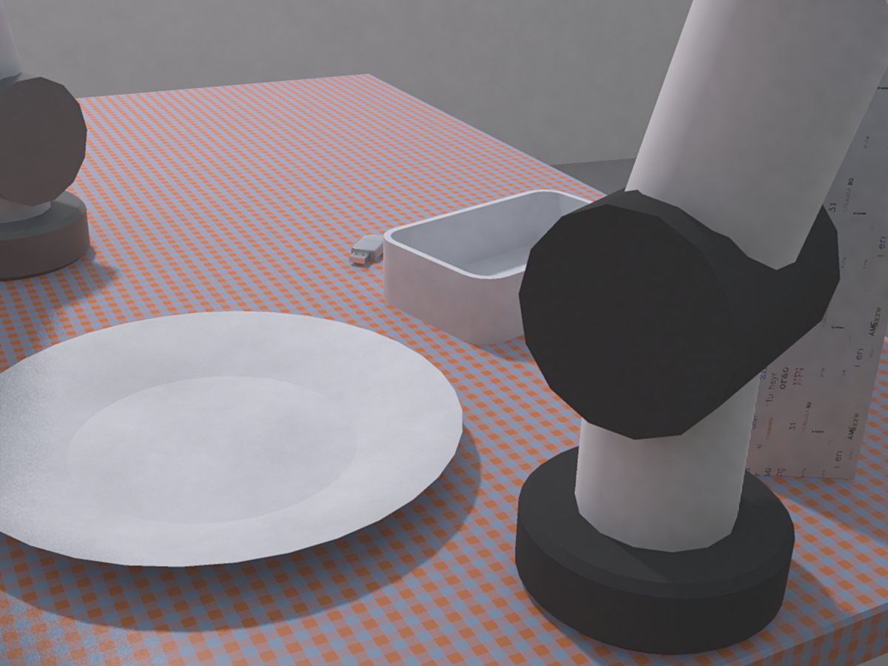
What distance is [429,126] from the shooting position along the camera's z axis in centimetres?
116.7

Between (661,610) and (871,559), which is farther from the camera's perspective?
(871,559)

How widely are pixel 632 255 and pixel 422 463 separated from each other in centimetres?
18.9

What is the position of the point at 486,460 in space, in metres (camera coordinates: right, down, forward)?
(0.022, 0.065, 0.579)

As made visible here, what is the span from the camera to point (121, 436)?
583 mm

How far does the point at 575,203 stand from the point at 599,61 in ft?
7.980

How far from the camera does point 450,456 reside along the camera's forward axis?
543 mm

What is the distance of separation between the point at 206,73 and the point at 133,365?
2.287 m

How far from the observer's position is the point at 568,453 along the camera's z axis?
0.520 meters

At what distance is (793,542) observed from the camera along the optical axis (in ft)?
1.537

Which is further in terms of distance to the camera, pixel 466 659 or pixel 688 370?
pixel 466 659

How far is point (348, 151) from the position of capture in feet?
3.532

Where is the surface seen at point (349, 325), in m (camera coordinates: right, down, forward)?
(-0.056, -0.004, 0.673)

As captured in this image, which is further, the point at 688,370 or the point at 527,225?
the point at 527,225

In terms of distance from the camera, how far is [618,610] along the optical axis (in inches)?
17.39

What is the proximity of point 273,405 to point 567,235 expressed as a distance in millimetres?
260

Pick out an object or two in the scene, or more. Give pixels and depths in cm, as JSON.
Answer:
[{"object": "plate", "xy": [217, 437], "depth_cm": 58.5}]

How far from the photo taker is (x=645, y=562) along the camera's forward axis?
44.7cm
